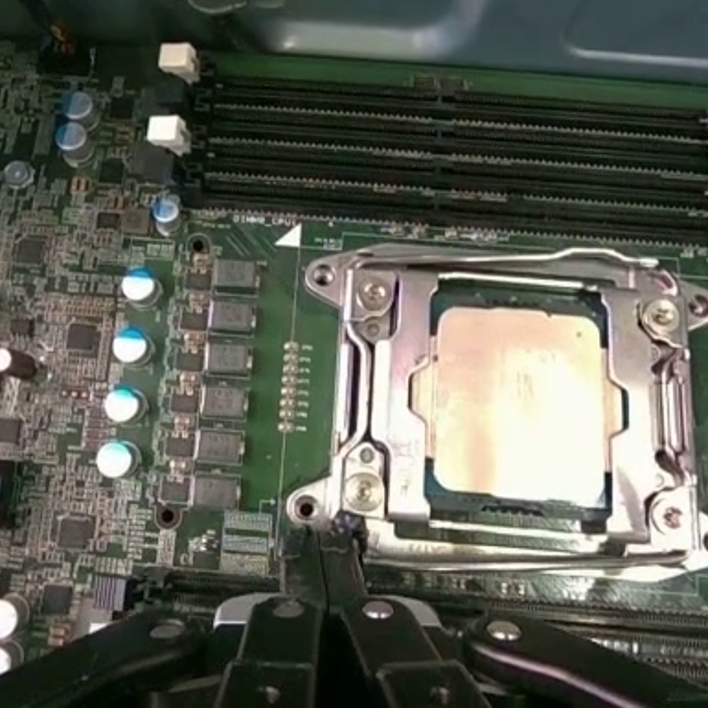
I'm about to grab the cpu @ (513, 401). How wide is it (m)? -> 0.046
How far is the cpu @ (513, 401) away from the green motherboard @ (56, 342) (m)? -> 0.112
the depth at the green motherboard @ (56, 342) (m)? -> 0.182
